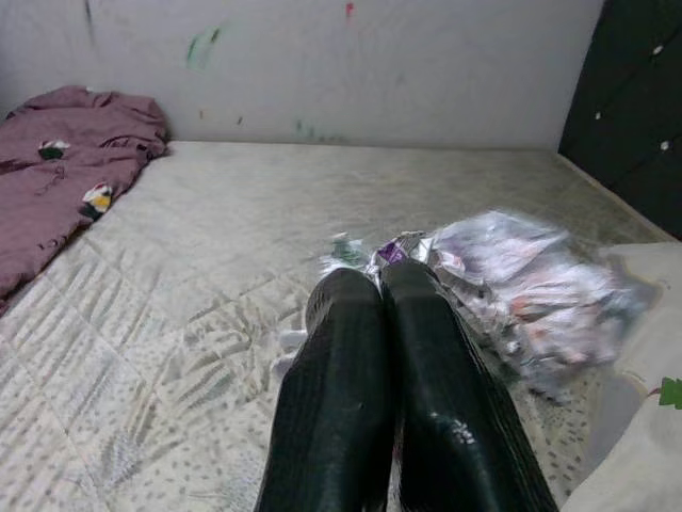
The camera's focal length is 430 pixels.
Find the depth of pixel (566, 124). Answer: 1306 mm.
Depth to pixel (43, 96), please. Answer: 1216 mm.
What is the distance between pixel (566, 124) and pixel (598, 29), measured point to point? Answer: 258 mm.
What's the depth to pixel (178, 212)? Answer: 947 mm.
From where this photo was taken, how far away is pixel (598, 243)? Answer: 905 mm.
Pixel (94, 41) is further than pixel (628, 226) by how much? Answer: 227 mm.
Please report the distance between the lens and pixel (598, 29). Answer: 1161 mm.
